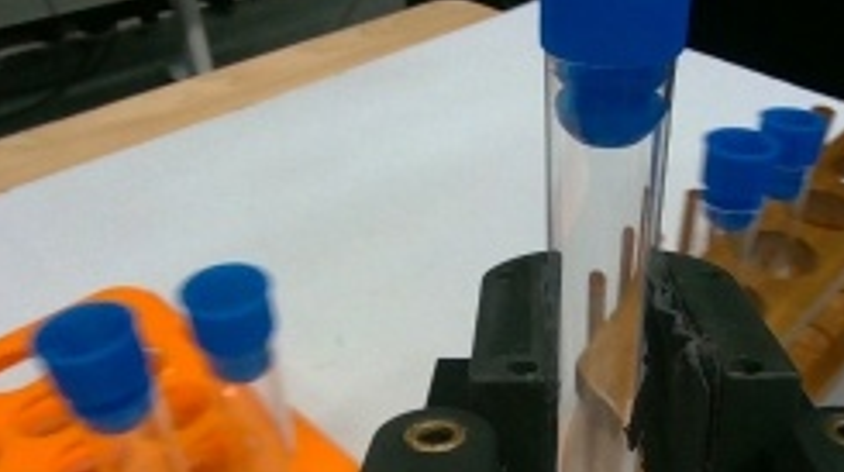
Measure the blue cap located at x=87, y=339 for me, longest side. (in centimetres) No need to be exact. 2 centimetres
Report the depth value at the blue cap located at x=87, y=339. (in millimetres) 123 millimetres
